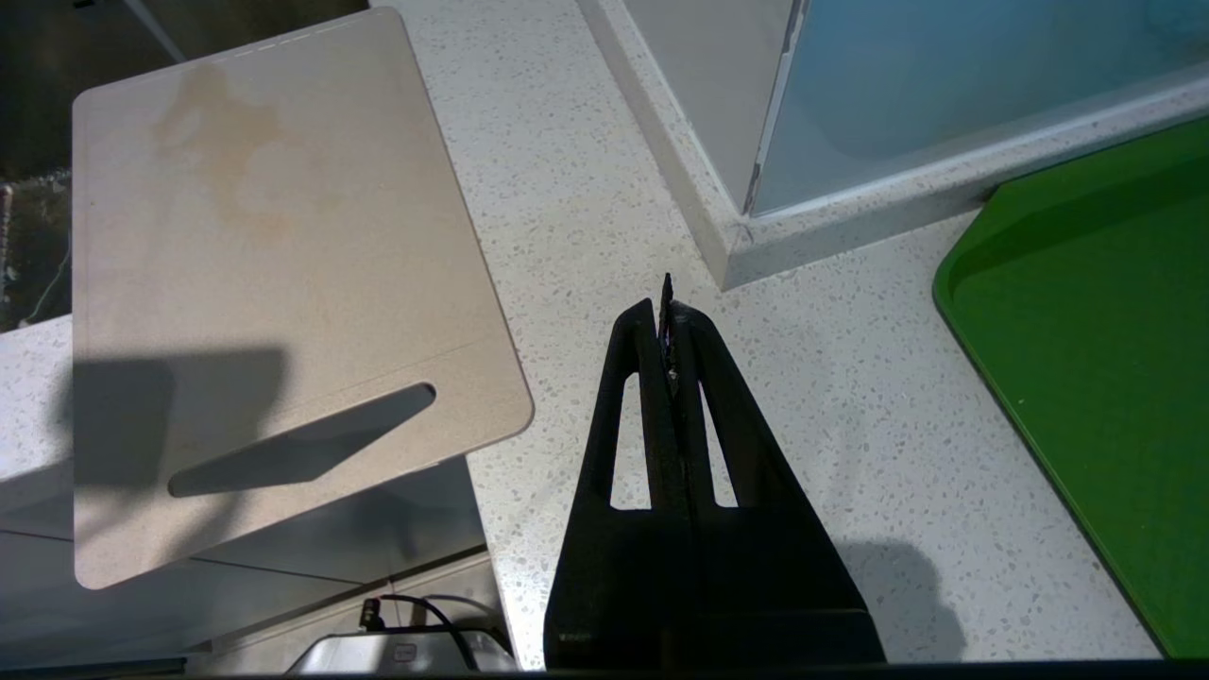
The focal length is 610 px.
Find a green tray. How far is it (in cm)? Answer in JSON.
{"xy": [1086, 378], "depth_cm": 33.6}
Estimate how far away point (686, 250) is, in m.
0.383
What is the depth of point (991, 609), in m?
0.289
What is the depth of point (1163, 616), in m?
0.282
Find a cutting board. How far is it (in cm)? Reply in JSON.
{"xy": [275, 275], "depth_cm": 37.6}
